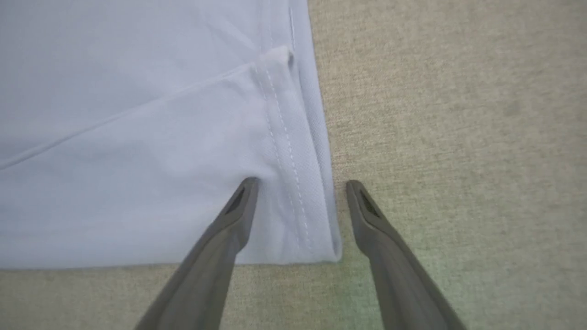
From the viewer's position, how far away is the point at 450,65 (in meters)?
0.109

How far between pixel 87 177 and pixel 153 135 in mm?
55

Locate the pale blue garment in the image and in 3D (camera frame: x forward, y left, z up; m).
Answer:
[138, 138], at (0.129, 0.089, 0.015)

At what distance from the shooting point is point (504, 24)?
0.105 meters

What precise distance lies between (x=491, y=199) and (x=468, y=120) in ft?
0.126

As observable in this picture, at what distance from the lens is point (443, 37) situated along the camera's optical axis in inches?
4.35

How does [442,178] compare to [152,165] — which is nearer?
[442,178]

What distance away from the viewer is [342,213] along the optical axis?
113 mm

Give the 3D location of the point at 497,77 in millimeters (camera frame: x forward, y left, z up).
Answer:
(105, -99, 42)

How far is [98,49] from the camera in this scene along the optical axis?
140 millimetres

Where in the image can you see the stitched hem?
(294, 151)

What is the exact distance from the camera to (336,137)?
0.116m

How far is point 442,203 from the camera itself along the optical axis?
0.105m

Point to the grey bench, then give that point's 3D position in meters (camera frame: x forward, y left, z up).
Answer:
(458, 138), at (0.106, -0.080, 0.013)

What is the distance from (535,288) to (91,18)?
0.295 m

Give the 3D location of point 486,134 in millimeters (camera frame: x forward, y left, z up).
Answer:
(104, -92, 14)

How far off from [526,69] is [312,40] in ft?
0.346

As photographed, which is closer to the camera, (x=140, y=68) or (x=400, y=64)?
(x=400, y=64)

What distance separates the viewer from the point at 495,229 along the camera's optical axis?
3.95 inches
